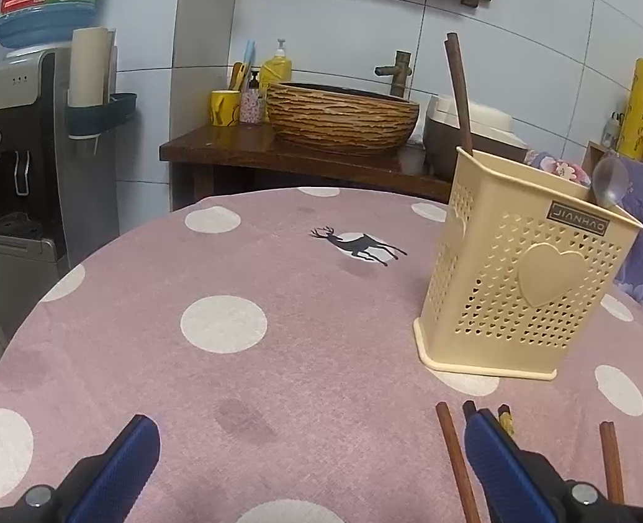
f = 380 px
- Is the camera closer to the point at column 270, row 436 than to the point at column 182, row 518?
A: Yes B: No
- B
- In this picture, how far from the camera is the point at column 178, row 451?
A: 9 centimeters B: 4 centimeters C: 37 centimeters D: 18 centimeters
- D
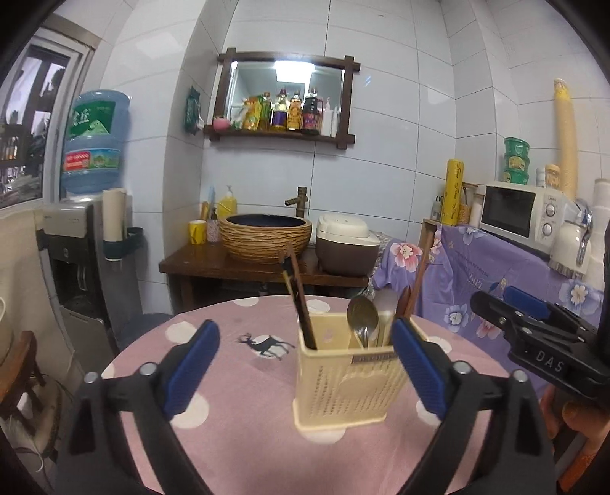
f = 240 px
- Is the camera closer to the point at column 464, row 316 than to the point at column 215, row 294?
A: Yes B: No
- A
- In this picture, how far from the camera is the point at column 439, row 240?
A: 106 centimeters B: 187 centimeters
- A
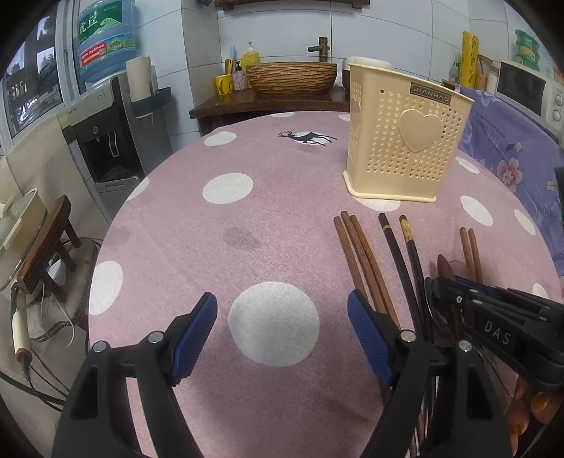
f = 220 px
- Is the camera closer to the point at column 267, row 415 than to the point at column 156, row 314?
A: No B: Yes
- B
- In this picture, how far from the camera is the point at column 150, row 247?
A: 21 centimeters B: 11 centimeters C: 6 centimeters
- A
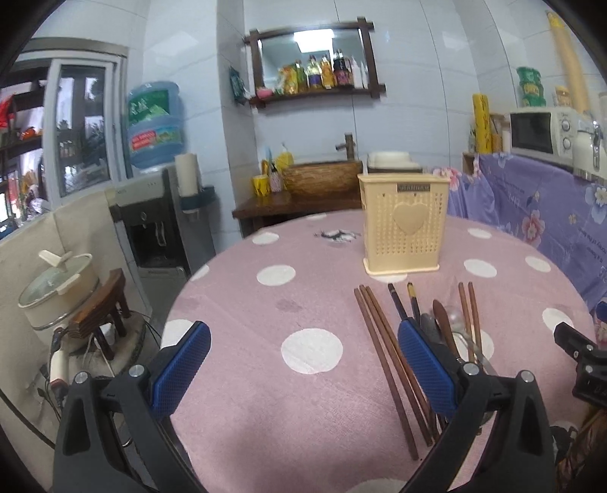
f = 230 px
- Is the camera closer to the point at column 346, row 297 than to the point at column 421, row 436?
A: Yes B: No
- B
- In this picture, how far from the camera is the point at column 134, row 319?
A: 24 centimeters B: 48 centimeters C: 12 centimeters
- B
